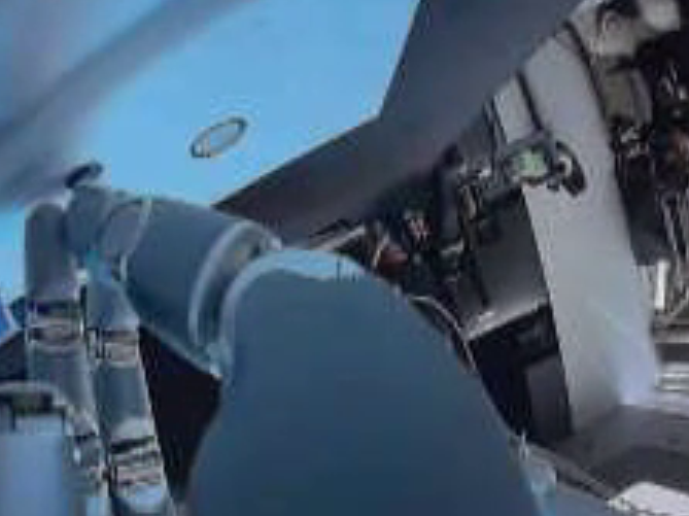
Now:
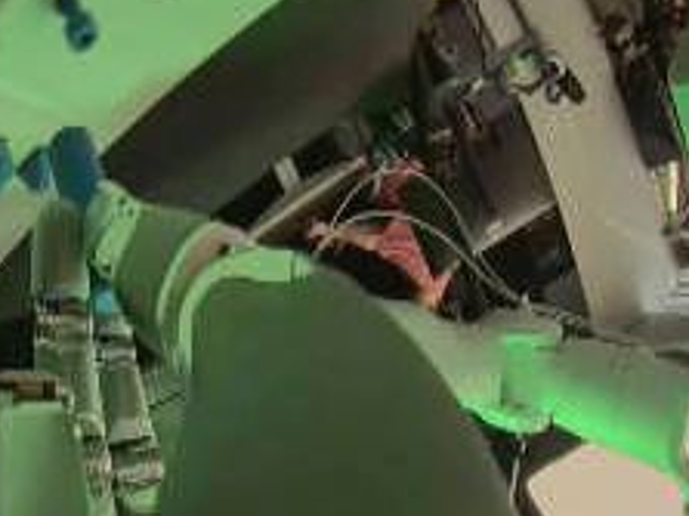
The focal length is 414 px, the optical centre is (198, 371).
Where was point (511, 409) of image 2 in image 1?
out of view
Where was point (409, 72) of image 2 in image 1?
[430, 180]
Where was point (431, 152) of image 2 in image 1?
[441, 262]
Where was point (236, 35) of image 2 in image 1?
[273, 170]
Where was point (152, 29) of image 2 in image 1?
[184, 180]
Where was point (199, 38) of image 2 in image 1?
[233, 179]
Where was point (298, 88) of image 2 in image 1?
[321, 198]
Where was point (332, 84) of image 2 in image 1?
[354, 193]
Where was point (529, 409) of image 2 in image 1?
out of view
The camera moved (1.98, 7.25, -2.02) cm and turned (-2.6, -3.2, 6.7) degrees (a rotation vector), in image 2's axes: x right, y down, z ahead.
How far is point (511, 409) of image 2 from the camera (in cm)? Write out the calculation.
In image 1: out of view, so can't triangulate
Depth by eye ≈ 39.4 cm
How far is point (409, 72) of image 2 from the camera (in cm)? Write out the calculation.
In image 1: (430, 180)
Lens distortion: too large to triangulate
Depth by eye ≈ 51.4 cm
